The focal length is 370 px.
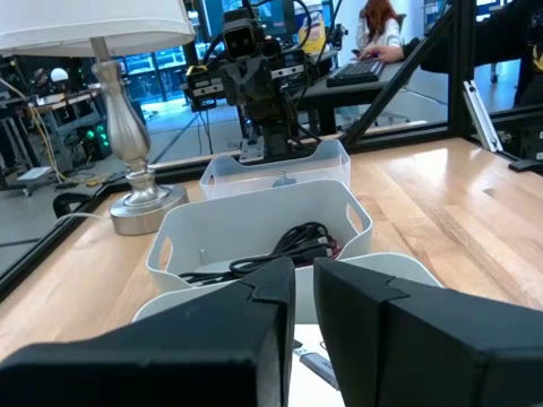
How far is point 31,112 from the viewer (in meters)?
3.637

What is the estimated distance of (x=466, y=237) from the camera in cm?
40.8

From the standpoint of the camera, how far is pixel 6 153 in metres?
3.833

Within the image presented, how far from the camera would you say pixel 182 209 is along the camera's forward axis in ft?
1.338

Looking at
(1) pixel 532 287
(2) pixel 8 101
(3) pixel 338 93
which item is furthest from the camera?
(2) pixel 8 101

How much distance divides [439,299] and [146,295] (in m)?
0.397

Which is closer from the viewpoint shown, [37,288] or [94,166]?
[37,288]

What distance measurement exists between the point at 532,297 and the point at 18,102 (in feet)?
14.838

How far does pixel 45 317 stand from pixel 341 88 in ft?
3.344

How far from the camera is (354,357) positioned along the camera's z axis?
0.077 m

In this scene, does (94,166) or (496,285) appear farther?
(94,166)

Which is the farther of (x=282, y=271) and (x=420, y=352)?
(x=282, y=271)

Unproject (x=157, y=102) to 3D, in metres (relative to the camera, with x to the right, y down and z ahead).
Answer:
(-1.340, -1.193, 4.291)

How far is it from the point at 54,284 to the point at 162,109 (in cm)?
417.5

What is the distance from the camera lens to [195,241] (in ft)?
1.379

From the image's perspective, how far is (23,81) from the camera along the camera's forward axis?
3.702 meters

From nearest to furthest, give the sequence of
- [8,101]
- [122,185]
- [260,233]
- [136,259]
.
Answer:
[260,233] < [136,259] < [122,185] < [8,101]

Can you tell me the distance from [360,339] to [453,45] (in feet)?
2.433

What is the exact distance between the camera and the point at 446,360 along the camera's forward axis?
5.0 cm

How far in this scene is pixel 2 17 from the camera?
407mm

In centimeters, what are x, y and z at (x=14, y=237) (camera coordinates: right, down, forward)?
(-201.8, 27.0, 280.8)

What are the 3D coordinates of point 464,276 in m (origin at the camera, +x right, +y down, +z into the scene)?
(0.184, 0.070, 0.350)

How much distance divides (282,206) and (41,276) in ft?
1.134
